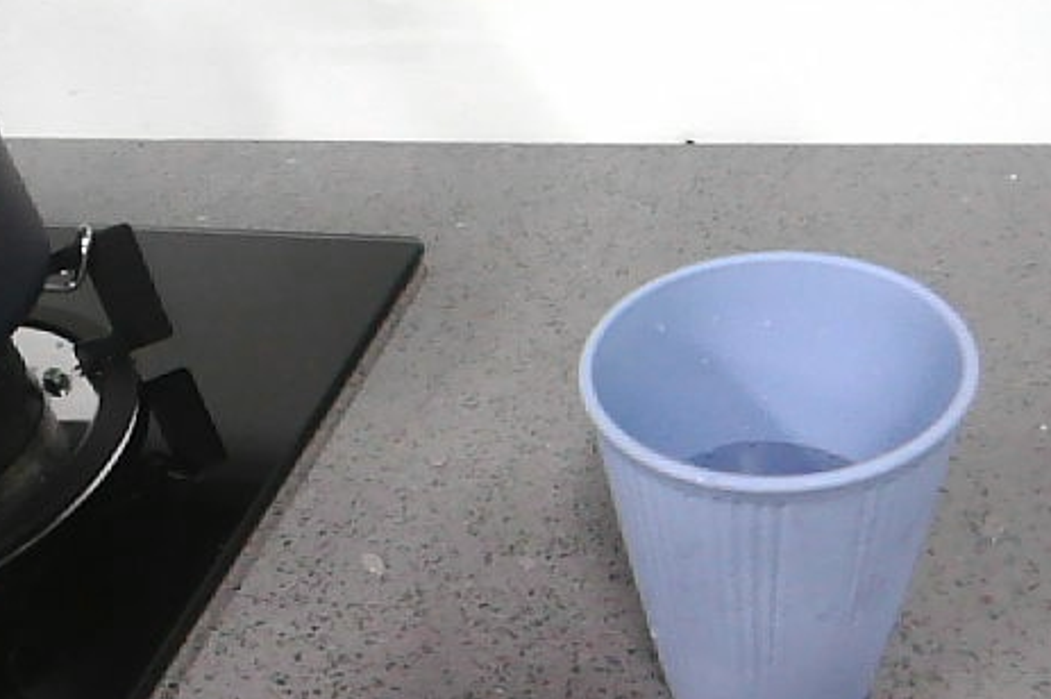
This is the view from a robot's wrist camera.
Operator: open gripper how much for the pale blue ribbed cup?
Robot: About 7.5 cm.
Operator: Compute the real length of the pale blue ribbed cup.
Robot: About 11.6 cm.
